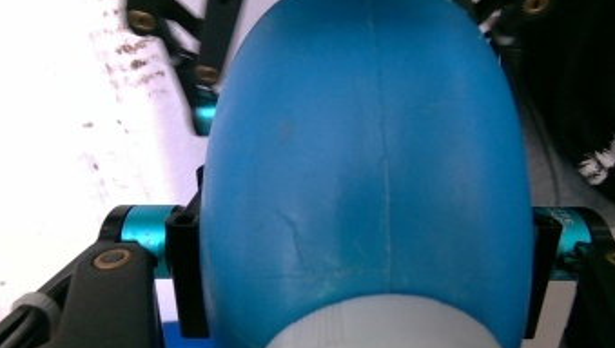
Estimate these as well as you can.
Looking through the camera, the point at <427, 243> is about 6.3cm away.
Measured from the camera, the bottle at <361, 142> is 6.5cm away.
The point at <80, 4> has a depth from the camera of 25.9cm.
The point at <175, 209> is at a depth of 9.4cm.
